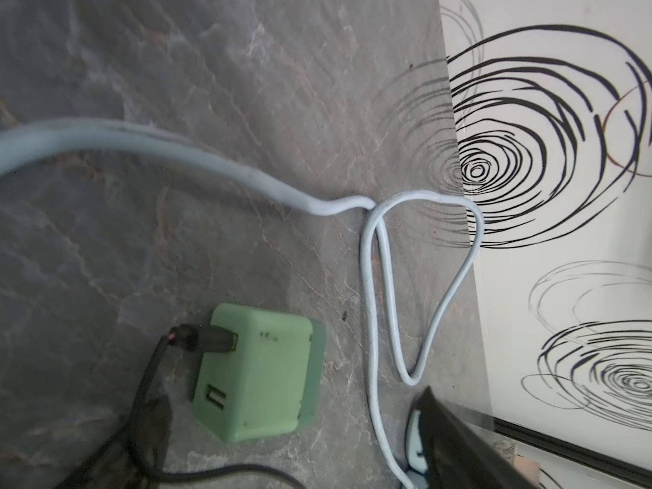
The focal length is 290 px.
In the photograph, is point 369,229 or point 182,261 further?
point 369,229

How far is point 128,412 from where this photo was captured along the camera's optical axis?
0.279ft

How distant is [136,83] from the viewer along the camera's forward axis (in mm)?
84

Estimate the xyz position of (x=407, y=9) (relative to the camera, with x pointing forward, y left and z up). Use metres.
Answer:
(0.277, -0.073, 0.202)

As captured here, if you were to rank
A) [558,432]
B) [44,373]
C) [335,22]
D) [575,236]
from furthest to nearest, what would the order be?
1. [558,432]
2. [575,236]
3. [335,22]
4. [44,373]

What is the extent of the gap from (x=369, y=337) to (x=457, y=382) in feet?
1.060

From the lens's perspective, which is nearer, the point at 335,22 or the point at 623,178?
the point at 335,22

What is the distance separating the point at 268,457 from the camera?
5.34 inches

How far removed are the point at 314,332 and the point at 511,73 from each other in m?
0.425

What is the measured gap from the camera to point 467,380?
0.531 meters

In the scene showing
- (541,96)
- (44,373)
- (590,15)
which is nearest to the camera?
(44,373)

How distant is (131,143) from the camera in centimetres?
8.2

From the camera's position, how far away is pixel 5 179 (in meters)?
0.060

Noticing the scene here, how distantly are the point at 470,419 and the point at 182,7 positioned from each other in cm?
68.1

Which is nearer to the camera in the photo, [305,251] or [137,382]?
[137,382]

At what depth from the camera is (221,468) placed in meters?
0.114

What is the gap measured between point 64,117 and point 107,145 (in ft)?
0.037

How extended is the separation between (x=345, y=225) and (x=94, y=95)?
0.142 metres

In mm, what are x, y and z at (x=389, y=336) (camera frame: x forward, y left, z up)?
(246, -51, -72)

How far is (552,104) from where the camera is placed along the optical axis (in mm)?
396

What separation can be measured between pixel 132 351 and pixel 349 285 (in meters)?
0.134

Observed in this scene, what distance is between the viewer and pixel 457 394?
1.542 feet

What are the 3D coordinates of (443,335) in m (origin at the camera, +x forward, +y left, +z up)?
(0.394, -0.149, -0.111)
